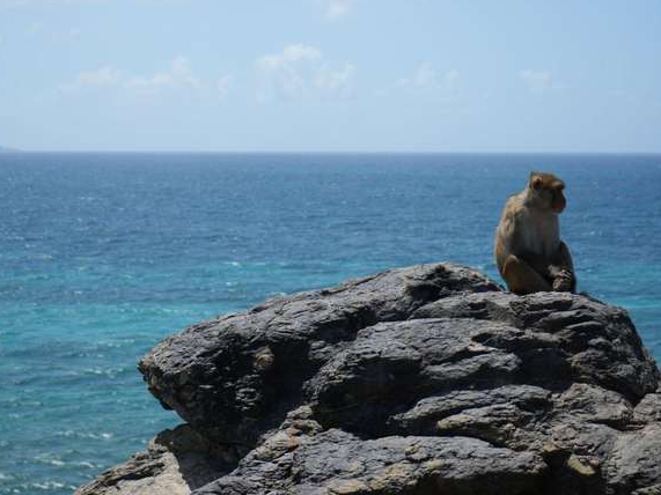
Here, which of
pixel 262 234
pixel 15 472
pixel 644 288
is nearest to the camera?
pixel 15 472

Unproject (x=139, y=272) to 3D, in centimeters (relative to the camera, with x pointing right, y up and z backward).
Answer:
(-918, -120, -4644)

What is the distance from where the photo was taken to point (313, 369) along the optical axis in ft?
26.5

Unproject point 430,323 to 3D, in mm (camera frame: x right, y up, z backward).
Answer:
(819, -624, -8012)

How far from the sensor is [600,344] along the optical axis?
781 centimetres

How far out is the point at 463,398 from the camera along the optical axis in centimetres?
735

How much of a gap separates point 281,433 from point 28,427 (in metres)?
17.5

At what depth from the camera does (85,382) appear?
27.0 metres

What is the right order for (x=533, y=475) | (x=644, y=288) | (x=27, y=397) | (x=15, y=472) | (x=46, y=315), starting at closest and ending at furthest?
1. (x=533, y=475)
2. (x=15, y=472)
3. (x=27, y=397)
4. (x=46, y=315)
5. (x=644, y=288)

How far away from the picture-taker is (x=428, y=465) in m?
6.86

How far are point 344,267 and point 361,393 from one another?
40676 millimetres

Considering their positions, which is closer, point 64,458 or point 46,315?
point 64,458

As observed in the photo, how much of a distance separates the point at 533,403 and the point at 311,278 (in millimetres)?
37145

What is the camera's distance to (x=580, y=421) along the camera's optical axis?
7.18 metres

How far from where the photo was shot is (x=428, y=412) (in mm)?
7299

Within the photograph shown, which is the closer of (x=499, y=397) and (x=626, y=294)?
(x=499, y=397)

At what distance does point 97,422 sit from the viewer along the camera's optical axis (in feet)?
77.6

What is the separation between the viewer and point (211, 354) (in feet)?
27.4

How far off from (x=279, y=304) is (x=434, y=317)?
5.01 feet

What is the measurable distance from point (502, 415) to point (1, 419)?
64.1 ft

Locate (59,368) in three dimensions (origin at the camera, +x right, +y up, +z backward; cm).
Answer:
(-795, -355, -2831)

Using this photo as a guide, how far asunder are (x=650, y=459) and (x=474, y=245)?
173 ft
